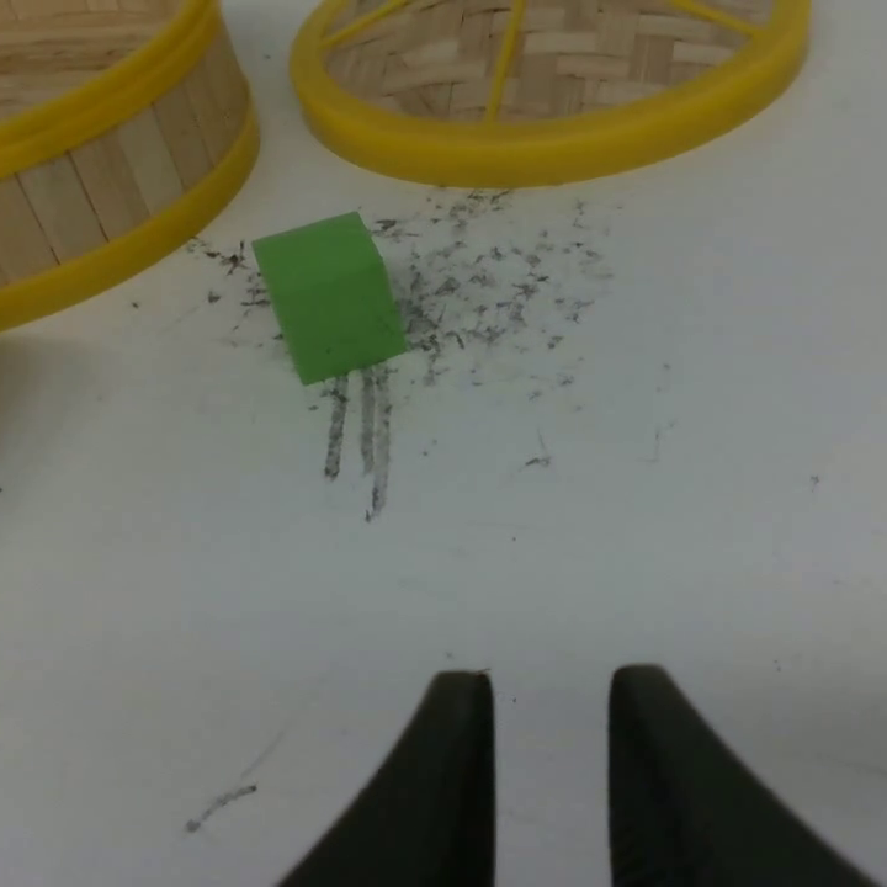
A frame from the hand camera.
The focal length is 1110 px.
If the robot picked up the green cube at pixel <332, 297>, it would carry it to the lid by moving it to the right in the frame.
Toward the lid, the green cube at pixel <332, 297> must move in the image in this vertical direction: up.
